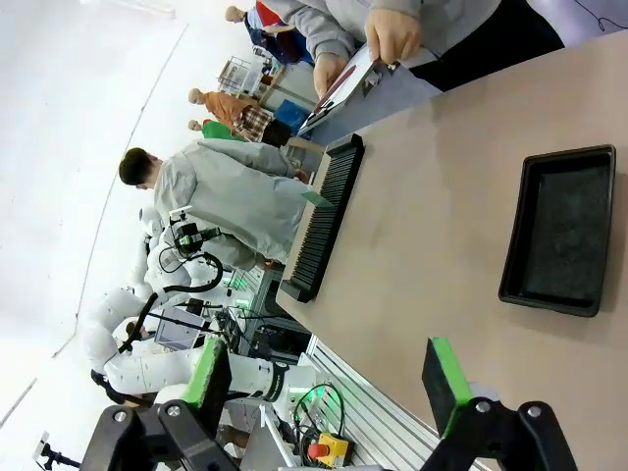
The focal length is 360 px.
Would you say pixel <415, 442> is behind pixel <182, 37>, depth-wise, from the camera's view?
no
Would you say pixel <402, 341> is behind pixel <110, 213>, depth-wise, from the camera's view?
no
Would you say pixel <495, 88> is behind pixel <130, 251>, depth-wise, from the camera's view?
no
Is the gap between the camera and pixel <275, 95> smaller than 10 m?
yes
